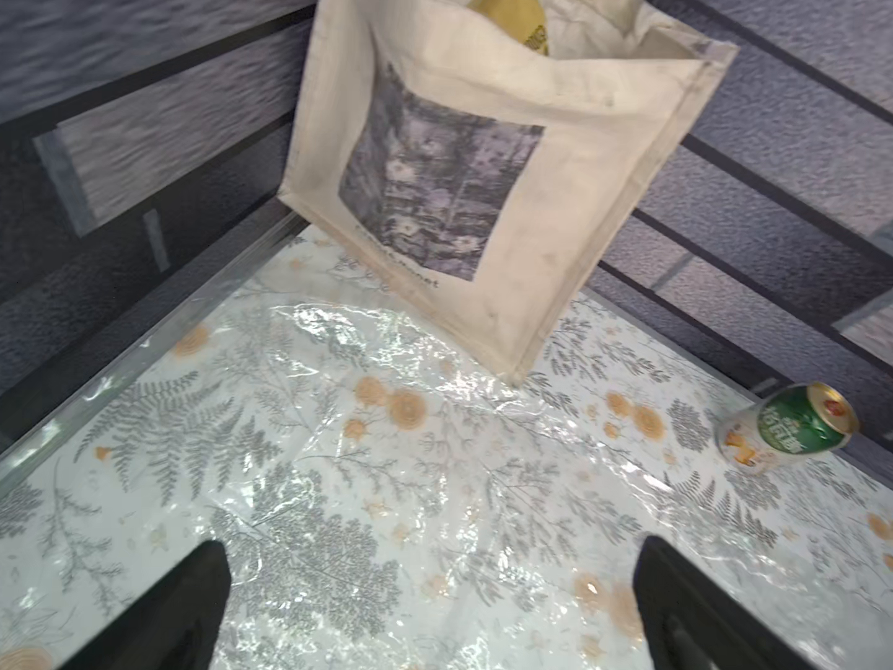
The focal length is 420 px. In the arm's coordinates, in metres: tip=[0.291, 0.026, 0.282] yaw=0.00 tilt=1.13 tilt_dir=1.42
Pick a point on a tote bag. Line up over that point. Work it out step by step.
Tote bag: pixel (475, 160)
Spot straight below the gripper: (313, 621)
Error right in the image: about 0.058 m
Error up in the image: about 0.253 m
Image right, in the arm's axes = (cos(yaw), sin(yaw)) = (cos(0.00), sin(0.00)) = (1.000, 0.000)
Image up, in the arm's axes = (-sin(yaw), cos(yaw)) = (0.000, 1.000)
Move = error right * image right + error up * image up = 0.058 * (1.000, 0.000) + 0.253 * (0.000, 1.000) = (0.058, 0.253) m
Target = tip + move = (0.291, 0.026) + (0.058, 0.253) = (0.349, 0.279) m
Length of the move = sqrt(0.058^2 + 0.253^2) = 0.260 m
Lined up before the move (within 0.02 m)? 0.260 >= 0.02, so no
